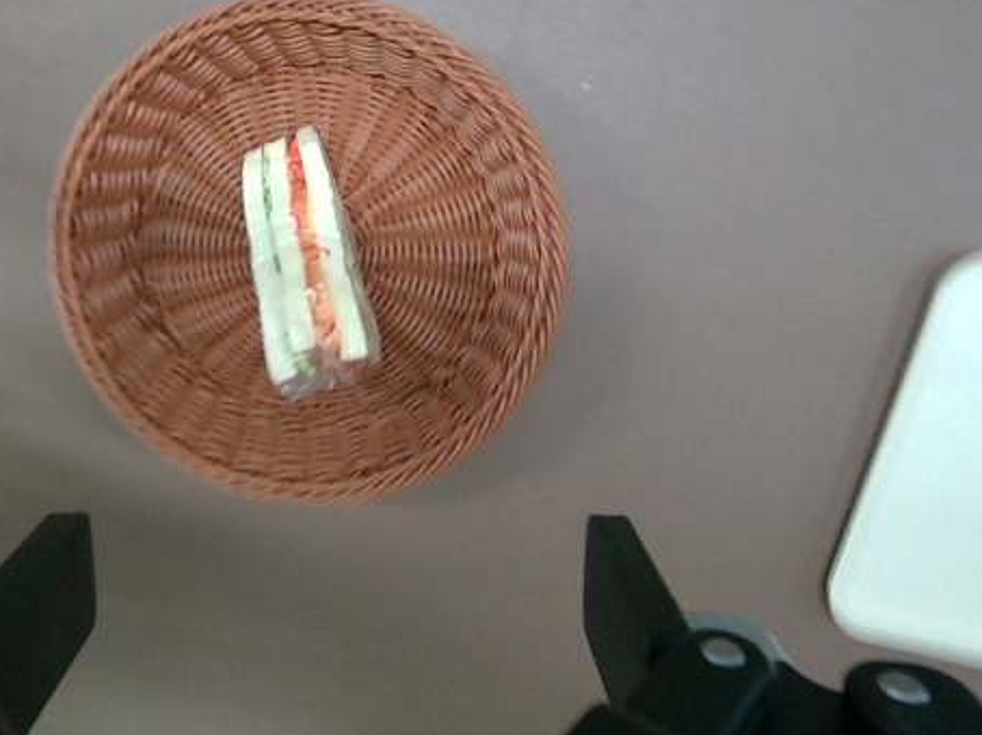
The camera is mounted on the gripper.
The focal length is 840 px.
Query: The sandwich near (306, 262) is the destination. Which way should the basket near (457, 141) be pushed: left or right?
(A) left (B) right
Result: A
Query: up or down in the image to move the gripper away from the basket near (457, 141)?
(A) down (B) up
Result: A
Query: Considering only the image's vertical axis, to reach the basket near (457, 141), which way does the sandwich near (306, 262) need to move?
(A) up (B) down
Result: A
